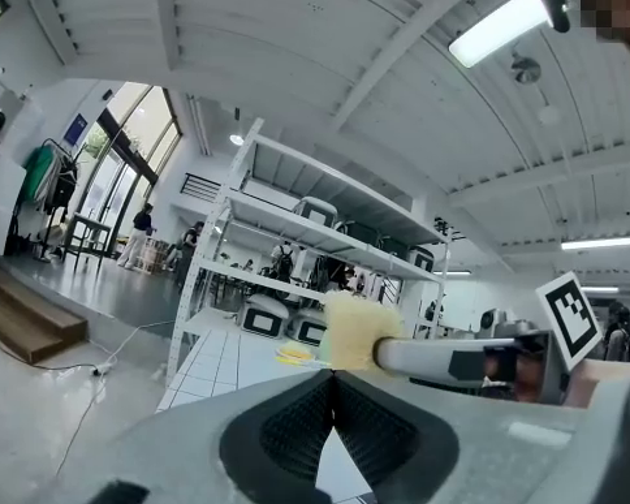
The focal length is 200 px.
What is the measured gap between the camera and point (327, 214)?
143.6 cm

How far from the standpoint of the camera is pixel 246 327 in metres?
1.17

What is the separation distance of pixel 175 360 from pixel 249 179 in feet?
5.00

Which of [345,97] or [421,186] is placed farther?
[421,186]

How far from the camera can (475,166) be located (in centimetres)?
188.2

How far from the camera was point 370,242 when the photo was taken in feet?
4.98

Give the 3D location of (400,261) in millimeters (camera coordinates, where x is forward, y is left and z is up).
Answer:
(1466, -674, -64)

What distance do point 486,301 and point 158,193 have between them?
9752 millimetres

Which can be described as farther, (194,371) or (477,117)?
(477,117)

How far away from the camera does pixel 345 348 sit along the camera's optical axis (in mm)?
135

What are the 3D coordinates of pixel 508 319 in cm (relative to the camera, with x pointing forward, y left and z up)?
(12.5, -17.7, -5.8)

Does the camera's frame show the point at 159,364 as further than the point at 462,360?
Yes

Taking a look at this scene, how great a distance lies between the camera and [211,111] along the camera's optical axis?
5.21 m

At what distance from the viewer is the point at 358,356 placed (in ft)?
0.43

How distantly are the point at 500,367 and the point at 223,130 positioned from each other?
8161 millimetres

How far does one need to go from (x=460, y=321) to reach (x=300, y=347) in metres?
5.56

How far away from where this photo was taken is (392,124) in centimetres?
189.4

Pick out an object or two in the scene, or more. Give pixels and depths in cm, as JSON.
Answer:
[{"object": "scrubber", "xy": [358, 332], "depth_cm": 13.9}]
